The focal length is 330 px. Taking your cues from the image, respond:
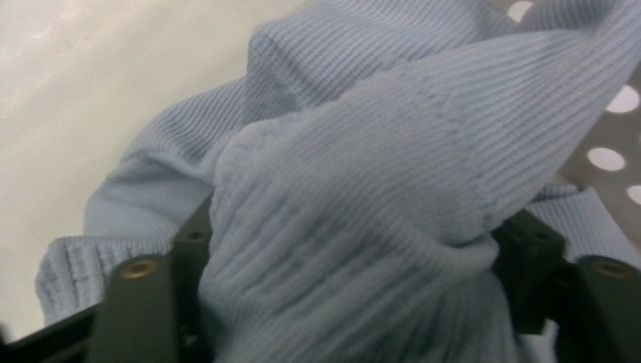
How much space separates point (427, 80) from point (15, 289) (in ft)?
0.449

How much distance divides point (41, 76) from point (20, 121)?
0.72 inches

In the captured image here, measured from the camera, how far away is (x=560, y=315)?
6.6 centimetres

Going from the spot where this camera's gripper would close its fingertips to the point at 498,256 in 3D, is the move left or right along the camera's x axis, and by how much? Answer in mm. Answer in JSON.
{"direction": "right", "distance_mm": 31}

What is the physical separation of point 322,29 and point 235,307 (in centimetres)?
6.7

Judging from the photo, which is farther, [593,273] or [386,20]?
[386,20]

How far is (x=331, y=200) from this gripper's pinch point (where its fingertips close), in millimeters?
55

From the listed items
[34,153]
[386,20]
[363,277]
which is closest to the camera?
[363,277]

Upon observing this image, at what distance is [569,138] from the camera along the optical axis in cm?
6.9

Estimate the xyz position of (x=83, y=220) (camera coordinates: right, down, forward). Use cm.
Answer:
(-7.2, 1.2, 9.9)

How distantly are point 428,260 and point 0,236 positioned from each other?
0.139m

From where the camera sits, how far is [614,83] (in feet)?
0.226

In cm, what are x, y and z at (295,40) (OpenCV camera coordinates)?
(-0.6, -3.5, 8.1)

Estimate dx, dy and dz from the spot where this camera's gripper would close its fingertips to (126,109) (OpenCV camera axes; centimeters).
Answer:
(-8.1, -3.4, 0.6)

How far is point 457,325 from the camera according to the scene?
65 mm

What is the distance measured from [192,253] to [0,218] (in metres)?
0.092

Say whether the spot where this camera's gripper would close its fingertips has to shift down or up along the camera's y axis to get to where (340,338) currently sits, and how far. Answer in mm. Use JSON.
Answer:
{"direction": "down", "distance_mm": 20}

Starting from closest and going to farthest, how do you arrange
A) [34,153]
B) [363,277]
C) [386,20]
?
[363,277]
[386,20]
[34,153]

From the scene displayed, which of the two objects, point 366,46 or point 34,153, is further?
point 34,153

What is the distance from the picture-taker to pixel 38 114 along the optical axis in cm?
11.9

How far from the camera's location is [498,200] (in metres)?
0.067

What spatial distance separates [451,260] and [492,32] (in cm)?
5.9

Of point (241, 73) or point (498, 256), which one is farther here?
point (241, 73)

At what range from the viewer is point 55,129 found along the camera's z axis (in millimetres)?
118

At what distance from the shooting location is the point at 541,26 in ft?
0.250

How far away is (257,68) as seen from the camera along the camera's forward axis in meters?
0.086

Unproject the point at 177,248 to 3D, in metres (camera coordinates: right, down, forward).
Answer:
(-0.031, 0.014, 0.071)
